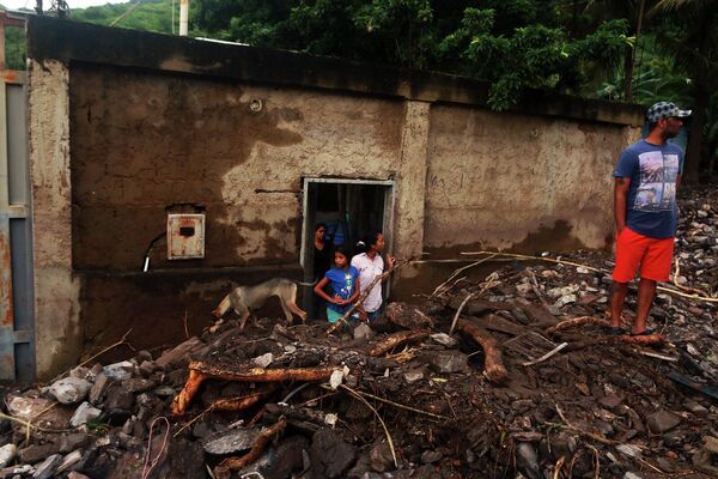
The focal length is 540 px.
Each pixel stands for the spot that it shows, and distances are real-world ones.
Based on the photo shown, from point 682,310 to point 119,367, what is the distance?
18.2ft

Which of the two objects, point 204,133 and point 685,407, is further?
point 204,133

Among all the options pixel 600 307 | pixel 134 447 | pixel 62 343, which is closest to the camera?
pixel 134 447

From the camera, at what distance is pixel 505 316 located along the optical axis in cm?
499

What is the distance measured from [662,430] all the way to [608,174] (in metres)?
4.60

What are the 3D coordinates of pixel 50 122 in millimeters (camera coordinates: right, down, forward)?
(-2391, -905, 4207)

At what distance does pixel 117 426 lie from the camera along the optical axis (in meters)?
3.80

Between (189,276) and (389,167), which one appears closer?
(189,276)

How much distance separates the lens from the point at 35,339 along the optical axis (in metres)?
4.41

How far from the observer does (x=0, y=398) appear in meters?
4.19

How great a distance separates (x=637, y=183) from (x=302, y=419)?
3.28 m

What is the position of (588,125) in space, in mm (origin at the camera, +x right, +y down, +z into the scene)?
(3025, -1508, 7156)

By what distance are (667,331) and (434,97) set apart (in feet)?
10.8

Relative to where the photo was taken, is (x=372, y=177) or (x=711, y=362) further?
(x=372, y=177)

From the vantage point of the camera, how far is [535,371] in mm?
4094

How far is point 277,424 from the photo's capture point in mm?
3621

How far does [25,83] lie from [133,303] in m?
1.94

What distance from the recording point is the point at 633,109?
7375 mm

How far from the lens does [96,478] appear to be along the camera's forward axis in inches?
135

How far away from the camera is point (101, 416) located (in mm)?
3844

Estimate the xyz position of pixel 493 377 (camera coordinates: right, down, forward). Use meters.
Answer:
(0.95, 0.98, 3.83)

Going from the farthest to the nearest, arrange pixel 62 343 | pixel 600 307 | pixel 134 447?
pixel 600 307, pixel 62 343, pixel 134 447

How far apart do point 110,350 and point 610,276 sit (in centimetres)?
541
